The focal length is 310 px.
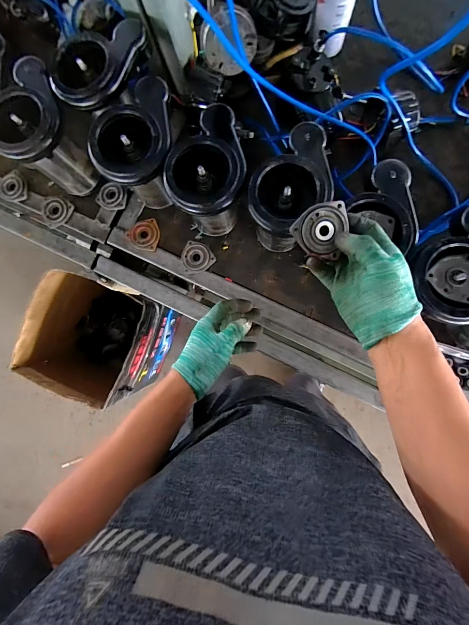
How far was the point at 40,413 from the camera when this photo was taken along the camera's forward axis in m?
1.537

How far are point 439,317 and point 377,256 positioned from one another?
0.174 m

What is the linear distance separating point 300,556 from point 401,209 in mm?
409

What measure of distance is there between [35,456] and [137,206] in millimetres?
1584

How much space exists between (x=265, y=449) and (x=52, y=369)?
111.2cm

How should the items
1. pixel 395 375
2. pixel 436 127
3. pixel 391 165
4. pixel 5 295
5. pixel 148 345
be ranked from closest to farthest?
pixel 395 375 < pixel 391 165 < pixel 436 127 < pixel 148 345 < pixel 5 295

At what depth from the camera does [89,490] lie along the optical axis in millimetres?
352

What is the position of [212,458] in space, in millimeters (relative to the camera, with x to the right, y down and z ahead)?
(-21, 141, 308)

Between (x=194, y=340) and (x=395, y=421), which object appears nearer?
(x=395, y=421)

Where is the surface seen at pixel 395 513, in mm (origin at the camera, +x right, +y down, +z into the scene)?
(133, 165, 262)

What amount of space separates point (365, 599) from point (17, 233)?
32.12 inches

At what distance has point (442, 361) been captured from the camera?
311 mm

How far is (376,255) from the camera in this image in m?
0.315

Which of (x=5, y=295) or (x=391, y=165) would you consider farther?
(x=5, y=295)

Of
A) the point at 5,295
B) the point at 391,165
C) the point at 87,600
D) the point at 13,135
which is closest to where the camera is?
the point at 87,600

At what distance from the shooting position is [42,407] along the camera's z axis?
1.514 m

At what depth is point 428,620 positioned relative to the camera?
18.4 cm

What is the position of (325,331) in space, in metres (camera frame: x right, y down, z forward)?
(0.173, 0.034, 0.581)

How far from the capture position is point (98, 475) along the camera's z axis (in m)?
0.358

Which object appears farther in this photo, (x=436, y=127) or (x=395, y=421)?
(x=436, y=127)

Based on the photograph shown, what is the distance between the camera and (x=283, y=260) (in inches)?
23.90

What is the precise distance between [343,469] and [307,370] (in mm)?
275

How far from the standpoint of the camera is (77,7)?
0.601m
